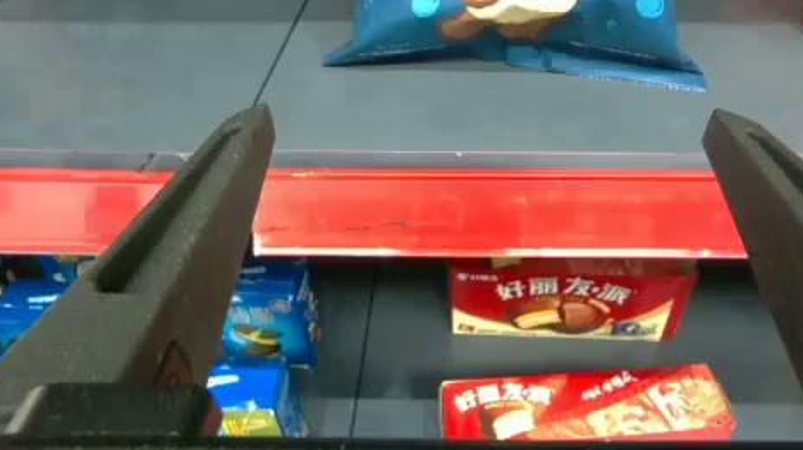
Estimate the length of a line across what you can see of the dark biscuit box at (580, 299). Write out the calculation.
True size ~ 25.2 cm
Edge pixels: (450, 297), (686, 301)
Apparent size = sqrt((686 - 450)**2 + (301 - 297)**2) = 236 px
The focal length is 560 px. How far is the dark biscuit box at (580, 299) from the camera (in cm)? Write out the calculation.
Distance = focal length * true size / apparent size = 560 * 25.2 / 236 = 59.8 cm
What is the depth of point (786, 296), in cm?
9.3
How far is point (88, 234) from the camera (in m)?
0.266
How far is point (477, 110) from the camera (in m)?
0.289
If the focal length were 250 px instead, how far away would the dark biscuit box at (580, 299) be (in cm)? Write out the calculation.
Distance = focal length * true size / apparent size = 250 * 25.2 / 236 = 26.7 cm
